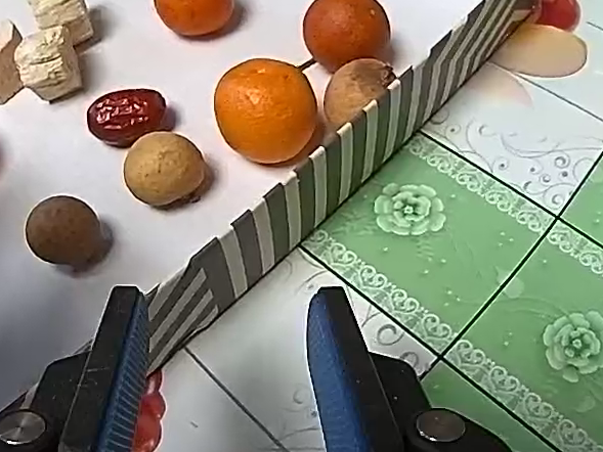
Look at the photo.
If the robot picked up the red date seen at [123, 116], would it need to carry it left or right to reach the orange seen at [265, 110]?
right

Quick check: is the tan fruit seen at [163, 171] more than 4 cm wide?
no

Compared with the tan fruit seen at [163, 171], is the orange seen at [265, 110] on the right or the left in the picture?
right

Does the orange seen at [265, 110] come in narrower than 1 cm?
no

